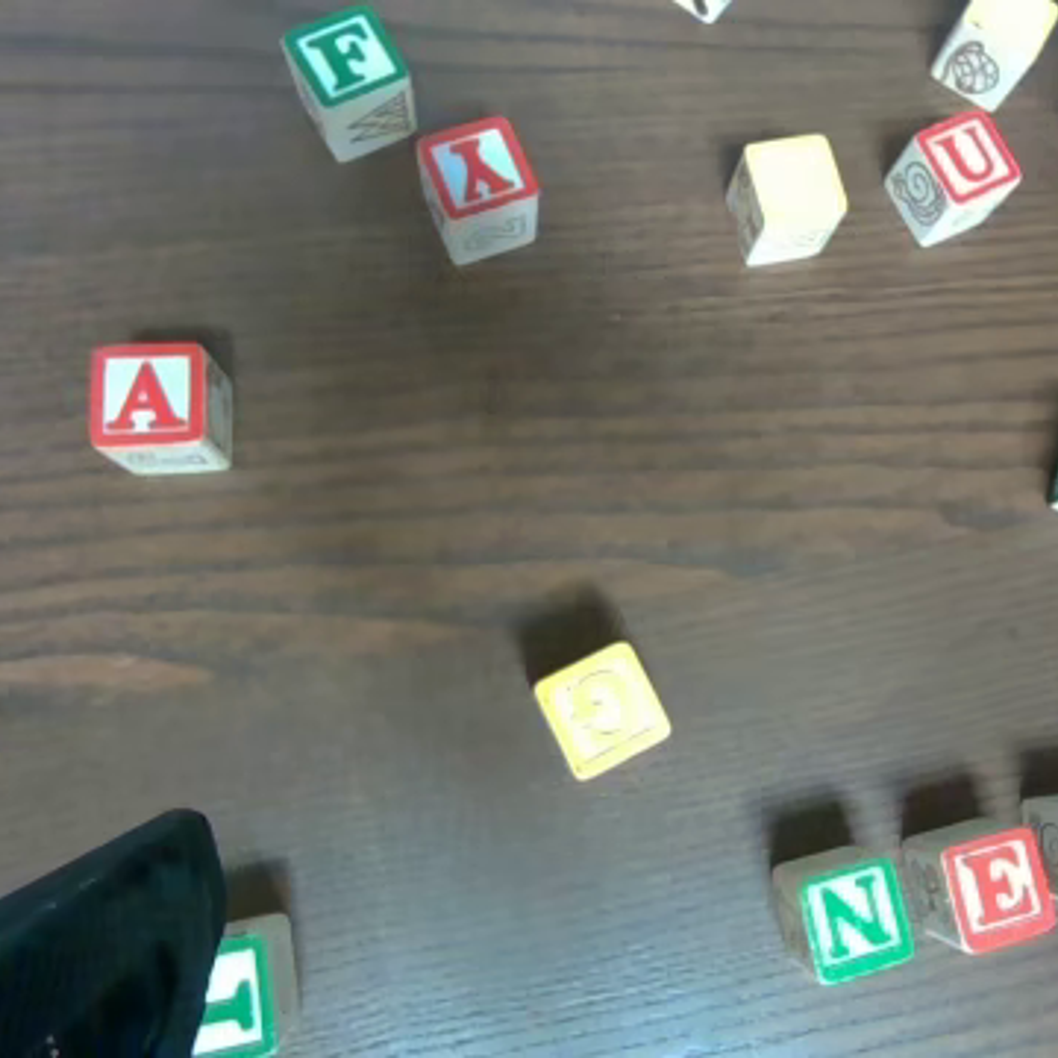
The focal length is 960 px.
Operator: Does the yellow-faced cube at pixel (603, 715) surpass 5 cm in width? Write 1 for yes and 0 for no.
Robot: 0
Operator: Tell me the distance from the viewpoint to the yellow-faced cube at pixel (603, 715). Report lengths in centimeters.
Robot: about 26.9 cm
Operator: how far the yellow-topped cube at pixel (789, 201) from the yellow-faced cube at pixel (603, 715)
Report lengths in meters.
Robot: about 0.173 m
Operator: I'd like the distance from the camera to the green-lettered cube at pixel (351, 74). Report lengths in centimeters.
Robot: about 29.4 cm
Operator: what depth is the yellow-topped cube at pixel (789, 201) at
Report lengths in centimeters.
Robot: about 30.9 cm
